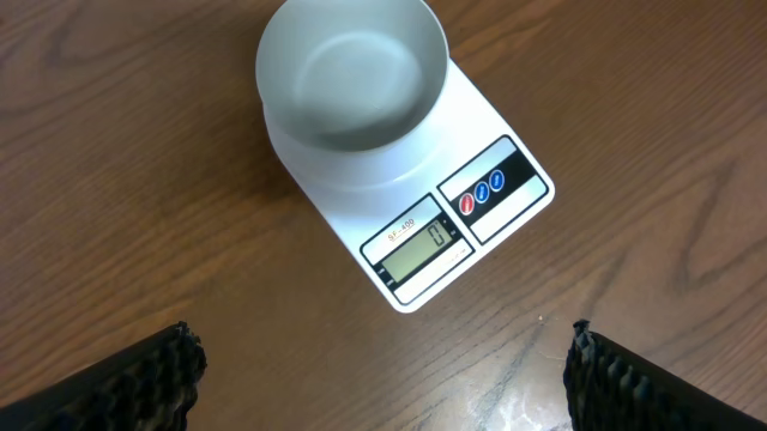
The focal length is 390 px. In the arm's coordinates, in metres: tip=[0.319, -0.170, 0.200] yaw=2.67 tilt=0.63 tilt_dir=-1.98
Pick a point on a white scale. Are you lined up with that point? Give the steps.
White scale: at (451, 187)
Going straight down, the gripper lands at: (394, 308)
Offset right in the picture ≈ 0.040 m
Offset up in the picture ≈ 0.088 m
Picture right, in the arm's axes = (cos(yaw), sin(yaw)) = (cos(2.67), sin(2.67)) = (-0.891, 0.454)
Picture up, in the arm's axes = (-sin(yaw), cos(yaw)) = (-0.454, -0.891)
Move = offset right * picture right + offset up * picture up = 0.040 * (-0.891, 0.454) + 0.088 * (-0.454, -0.891) = (-0.076, -0.060) m
New position = tip + move = (0.319, -0.170) + (-0.076, -0.060) = (0.243, -0.230) m
Distance to move = sqrt((-0.076)^2 + (-0.060)^2) = 0.097 m
Lined up (within 0.02 m)? 0.097 >= 0.02, so no
